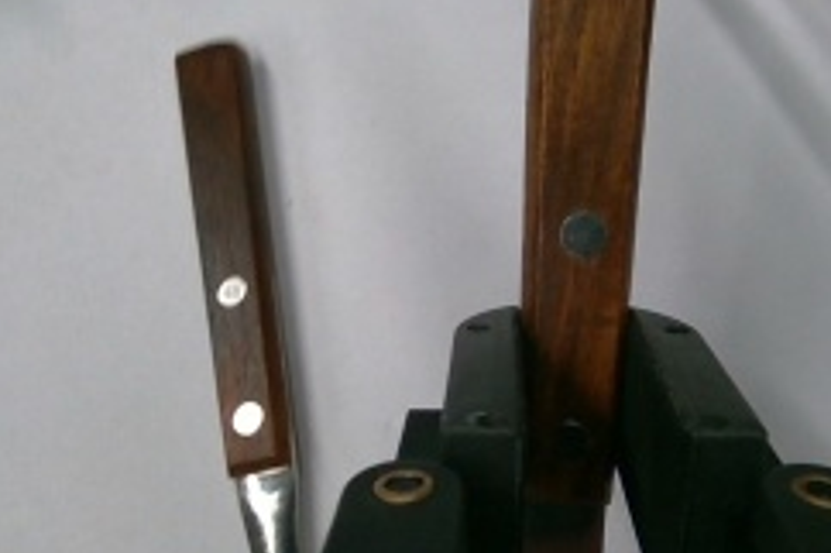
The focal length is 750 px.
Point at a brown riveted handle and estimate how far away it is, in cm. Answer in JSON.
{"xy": [218, 115], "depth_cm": 16.3}
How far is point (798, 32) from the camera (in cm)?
16.5
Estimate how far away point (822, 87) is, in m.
0.161
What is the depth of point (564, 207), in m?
0.082
